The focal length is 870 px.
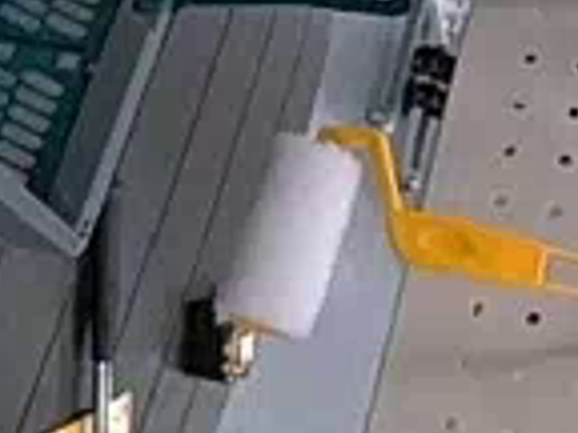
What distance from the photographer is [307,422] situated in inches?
61.29

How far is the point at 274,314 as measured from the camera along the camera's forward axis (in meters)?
0.352

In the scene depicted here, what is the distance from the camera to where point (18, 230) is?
1.216ft

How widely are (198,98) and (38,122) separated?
1.356ft

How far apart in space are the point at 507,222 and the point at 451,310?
0.055 metres

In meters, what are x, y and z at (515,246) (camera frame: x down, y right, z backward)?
(0.011, 0.089, -0.336)

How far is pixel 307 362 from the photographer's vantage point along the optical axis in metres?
1.540

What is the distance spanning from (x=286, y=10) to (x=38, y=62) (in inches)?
22.47

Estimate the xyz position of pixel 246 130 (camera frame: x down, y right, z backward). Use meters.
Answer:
(-0.084, -0.036, -0.909)

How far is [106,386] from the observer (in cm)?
71.2

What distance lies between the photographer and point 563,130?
445 mm

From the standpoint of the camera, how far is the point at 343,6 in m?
0.406

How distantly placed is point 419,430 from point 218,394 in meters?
0.551

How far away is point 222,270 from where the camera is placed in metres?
0.897

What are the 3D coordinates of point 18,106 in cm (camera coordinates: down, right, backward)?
(-4.6, -11.2, -41.6)

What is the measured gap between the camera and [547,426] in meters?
0.386
